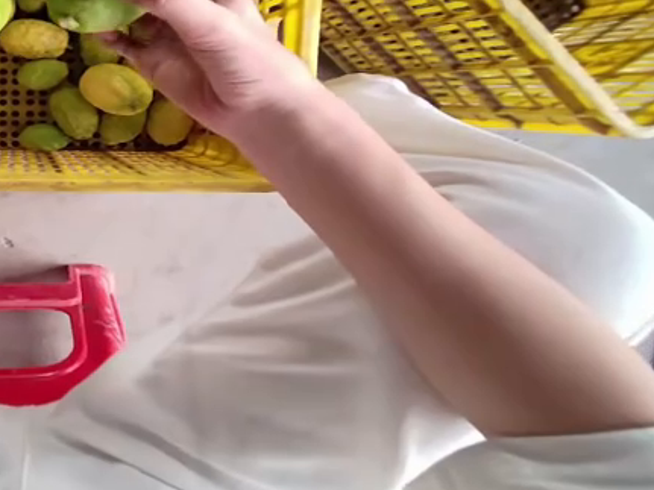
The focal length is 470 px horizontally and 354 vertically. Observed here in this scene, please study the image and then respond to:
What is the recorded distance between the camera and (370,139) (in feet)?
0.795

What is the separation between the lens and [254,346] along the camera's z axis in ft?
1.179

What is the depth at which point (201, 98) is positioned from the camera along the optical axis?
233 millimetres

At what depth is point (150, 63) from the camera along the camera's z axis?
23.7 cm

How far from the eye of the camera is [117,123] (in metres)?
0.559

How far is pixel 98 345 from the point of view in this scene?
541 mm

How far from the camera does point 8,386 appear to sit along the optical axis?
0.459 m
